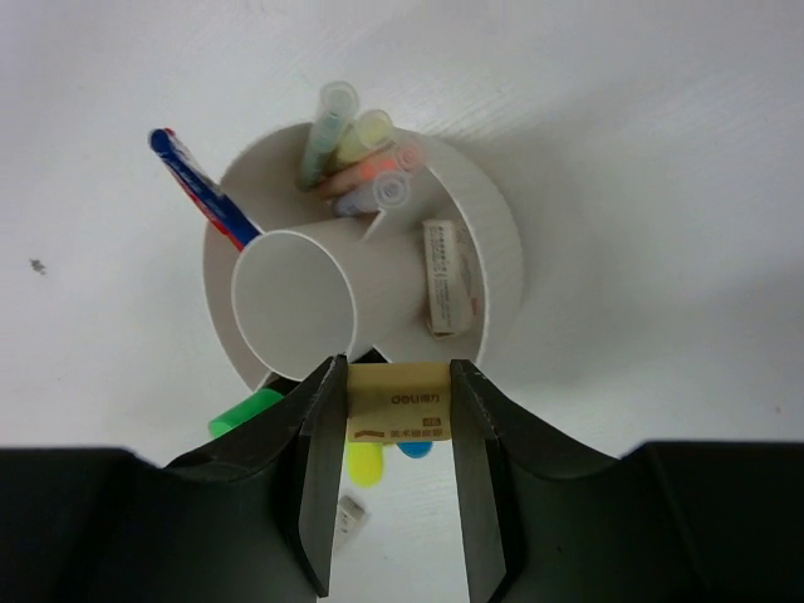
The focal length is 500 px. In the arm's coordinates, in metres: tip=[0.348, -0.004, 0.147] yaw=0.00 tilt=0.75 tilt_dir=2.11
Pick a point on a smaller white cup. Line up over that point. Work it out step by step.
Smaller white cup: pixel (319, 292)
Spot straight below the gripper: (397, 368)
Error right in the image ≈ -0.076 m
Error up in the image ≈ 0.004 m
Image right, in the arm's axes = (cos(yaw), sin(yaw)) = (cos(0.00), sin(0.00)) = (1.000, 0.000)
Image up, in the arm's axes = (-sin(yaw), cos(yaw)) = (0.000, 1.000)
Move = error right * image right + error up * image up = -0.076 * (1.000, 0.000) + 0.004 * (0.000, 1.000) = (-0.076, 0.004) m
Goal = tip + move = (0.348, -0.004) + (-0.076, 0.004) = (0.272, 0.000) m
Length of the move = sqrt((-0.076)^2 + 0.004^2) = 0.076 m
Lined up already (within 0.02 m)? 0.076 >= 0.02, so no
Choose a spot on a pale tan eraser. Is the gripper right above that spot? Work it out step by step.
Pale tan eraser: pixel (400, 401)
Spot straight below the gripper: (397, 368)
Error right in the image ≈ 0.006 m
Error up in the image ≈ -0.005 m
Image right, in the arm's axes = (cos(yaw), sin(yaw)) = (cos(0.00), sin(0.00)) = (1.000, 0.000)
Image up, in the arm's axes = (-sin(yaw), cos(yaw)) = (0.000, 1.000)
Move = error right * image right + error up * image up = 0.006 * (1.000, 0.000) + (-0.005) * (0.000, 1.000) = (0.006, -0.005) m
Goal = tip + move = (0.348, -0.004) + (0.006, -0.005) = (0.354, -0.009) m
Length of the move = sqrt(0.006^2 + (-0.005)^2) = 0.008 m
Lined up (within 0.02 m)? 0.008 < 0.02, so yes
